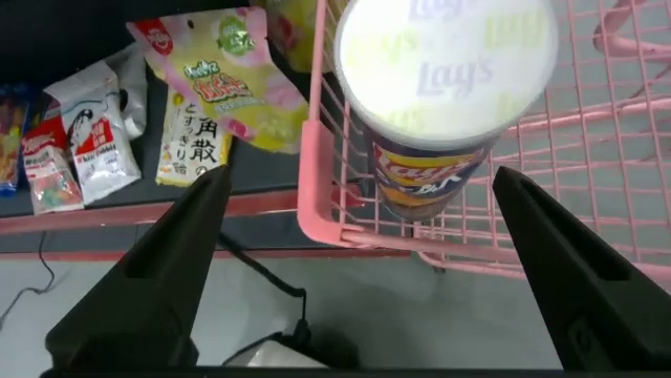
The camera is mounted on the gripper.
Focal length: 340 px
which of the can near (446, 63) and the point at (213, 51) does the camera see from farther away
point at (213, 51)
depth of the point at (73, 292)
In m, please.
1.24
the depth at the point at (528, 78) (m)?
0.10
how far apart the can near (446, 63) and the point at (36, 275)
In m, please.
1.72
the depth at the point at (106, 200) (m)?
0.59
quick q: the point at (225, 151) under 0.63 metres from the cam?
yes
What is the Euclidean distance between the point at (225, 151) and the point at (106, 200) (m)?
0.26
